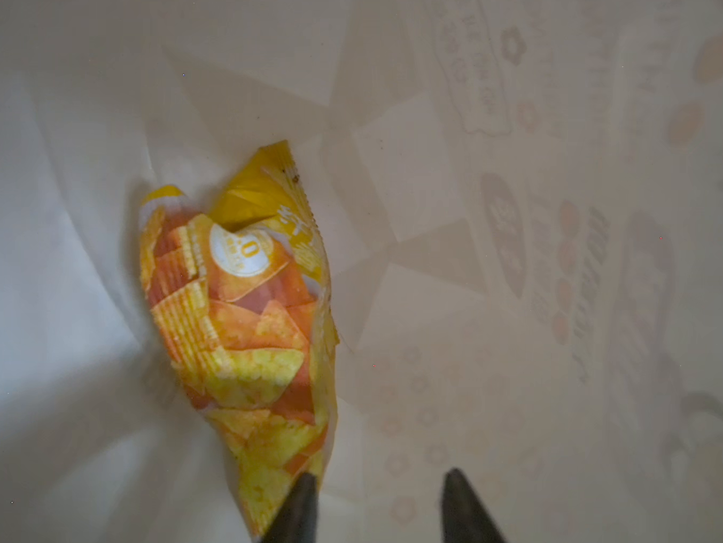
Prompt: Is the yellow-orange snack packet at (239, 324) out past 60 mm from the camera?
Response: yes

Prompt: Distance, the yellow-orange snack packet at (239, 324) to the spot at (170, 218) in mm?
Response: 45

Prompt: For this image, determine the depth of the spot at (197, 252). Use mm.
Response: 136

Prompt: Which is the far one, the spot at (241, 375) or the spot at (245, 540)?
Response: spot at (245, 540)

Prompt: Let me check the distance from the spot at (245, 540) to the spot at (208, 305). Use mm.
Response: 104

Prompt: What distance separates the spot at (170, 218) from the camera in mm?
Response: 139

